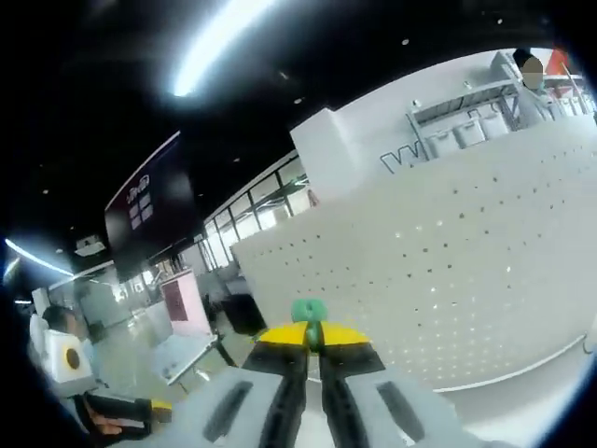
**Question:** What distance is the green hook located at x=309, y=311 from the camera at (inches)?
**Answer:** 4.7 inches

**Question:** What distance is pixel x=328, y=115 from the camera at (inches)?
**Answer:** 97.3 inches

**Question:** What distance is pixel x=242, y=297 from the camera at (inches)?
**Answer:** 92.2 inches

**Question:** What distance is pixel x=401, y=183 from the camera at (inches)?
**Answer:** 7.5 inches

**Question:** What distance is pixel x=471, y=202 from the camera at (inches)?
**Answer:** 6.0 inches

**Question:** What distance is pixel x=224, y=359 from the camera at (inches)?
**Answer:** 25.6 inches

